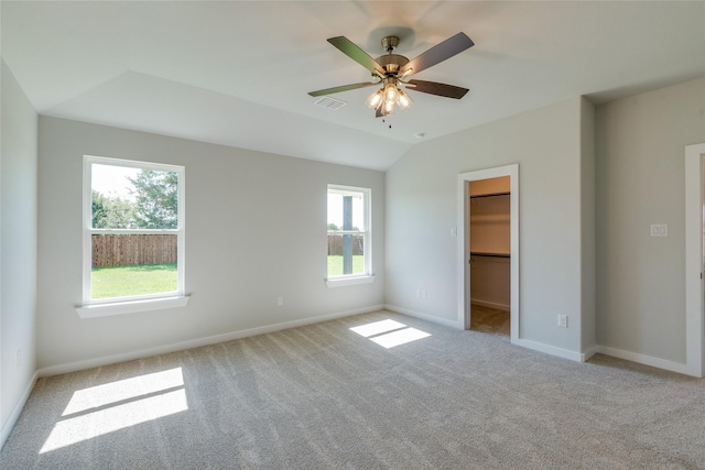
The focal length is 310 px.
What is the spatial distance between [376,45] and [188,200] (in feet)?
8.62

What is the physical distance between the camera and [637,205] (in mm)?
3135

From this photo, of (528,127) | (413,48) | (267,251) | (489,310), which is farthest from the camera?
(489,310)

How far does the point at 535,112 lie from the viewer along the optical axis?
11.3 ft

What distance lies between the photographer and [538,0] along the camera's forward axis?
1.81 metres

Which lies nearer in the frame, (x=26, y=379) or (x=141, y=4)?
(x=141, y=4)

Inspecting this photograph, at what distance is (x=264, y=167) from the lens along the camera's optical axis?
4.16m

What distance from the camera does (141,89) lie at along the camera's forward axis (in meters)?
2.78

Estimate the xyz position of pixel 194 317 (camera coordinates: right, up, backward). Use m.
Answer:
(-1.83, -0.96, -3.63)

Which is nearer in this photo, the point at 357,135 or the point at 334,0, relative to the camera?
the point at 334,0

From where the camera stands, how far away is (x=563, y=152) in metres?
3.26

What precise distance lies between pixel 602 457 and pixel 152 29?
379 cm

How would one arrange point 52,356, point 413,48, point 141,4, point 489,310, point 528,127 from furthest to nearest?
1. point 489,310
2. point 528,127
3. point 52,356
4. point 413,48
5. point 141,4

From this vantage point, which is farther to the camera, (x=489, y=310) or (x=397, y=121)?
(x=489, y=310)

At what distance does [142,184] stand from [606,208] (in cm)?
501

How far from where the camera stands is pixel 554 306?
132 inches

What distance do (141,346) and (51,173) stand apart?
1879 mm

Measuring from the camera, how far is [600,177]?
11.0 feet

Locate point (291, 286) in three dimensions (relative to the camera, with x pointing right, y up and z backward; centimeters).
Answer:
(-86, -73, -442)

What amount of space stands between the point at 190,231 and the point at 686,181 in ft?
16.3

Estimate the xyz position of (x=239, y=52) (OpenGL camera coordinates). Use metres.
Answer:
(-0.83, 1.34, -2.30)

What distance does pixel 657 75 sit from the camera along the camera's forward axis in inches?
107

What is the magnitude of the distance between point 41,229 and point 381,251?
4.24m
